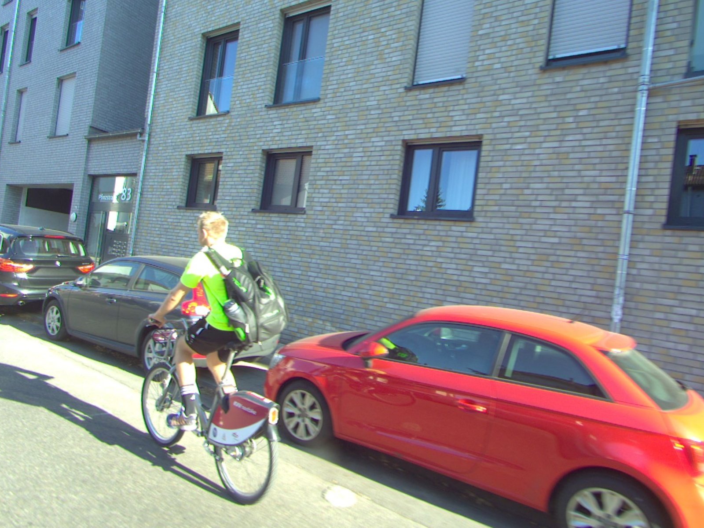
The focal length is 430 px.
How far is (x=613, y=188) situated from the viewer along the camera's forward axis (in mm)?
5586

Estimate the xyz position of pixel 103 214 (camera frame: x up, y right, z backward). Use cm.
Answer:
(140, -731, -1291)

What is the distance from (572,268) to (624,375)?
3168mm

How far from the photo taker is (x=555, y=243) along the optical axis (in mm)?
5852

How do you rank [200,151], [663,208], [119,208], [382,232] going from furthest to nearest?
[119,208] > [200,151] > [382,232] > [663,208]

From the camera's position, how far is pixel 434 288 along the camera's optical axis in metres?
6.75

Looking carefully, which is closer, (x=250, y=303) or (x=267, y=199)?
(x=250, y=303)

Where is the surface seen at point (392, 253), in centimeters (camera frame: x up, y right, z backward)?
(16, 68, -723)

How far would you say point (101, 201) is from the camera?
14004 millimetres

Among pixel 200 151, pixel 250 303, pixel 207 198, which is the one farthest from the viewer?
pixel 207 198

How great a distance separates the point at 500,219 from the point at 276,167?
17.0ft

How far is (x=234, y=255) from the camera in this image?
285 cm

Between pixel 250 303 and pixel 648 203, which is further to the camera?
pixel 648 203

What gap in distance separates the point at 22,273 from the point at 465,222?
25.3 ft

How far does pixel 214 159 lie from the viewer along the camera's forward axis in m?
10.4

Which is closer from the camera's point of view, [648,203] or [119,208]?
[648,203]

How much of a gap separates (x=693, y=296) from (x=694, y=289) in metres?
0.08

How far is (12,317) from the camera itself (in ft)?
27.0

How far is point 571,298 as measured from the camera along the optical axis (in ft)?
18.7

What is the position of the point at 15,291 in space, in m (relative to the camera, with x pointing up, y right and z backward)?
(-0.47, -5.89, -7.68)

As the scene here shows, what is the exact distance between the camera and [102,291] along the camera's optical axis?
6.01 metres

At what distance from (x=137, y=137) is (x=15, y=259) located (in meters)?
5.30

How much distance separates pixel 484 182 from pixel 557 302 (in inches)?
78.1
